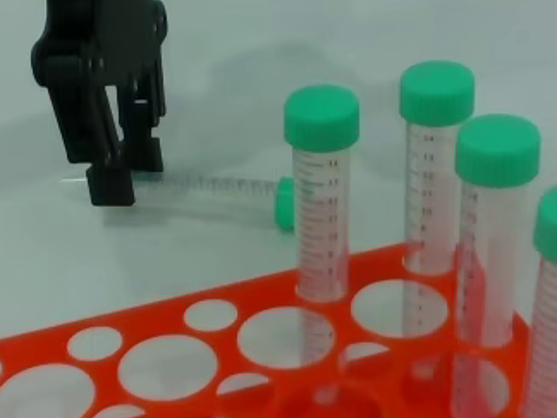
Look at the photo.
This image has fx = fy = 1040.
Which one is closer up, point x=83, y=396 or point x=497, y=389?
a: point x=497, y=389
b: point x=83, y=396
a
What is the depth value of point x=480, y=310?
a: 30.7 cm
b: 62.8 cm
a
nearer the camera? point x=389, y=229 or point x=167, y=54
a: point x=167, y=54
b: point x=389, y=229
b
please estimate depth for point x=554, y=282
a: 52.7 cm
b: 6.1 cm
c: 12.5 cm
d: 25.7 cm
d
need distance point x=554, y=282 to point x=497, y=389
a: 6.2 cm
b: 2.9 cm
a
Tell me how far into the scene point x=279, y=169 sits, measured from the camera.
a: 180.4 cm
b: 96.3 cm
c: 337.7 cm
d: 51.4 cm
d
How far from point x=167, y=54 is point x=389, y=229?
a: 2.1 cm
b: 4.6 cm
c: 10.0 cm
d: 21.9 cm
d
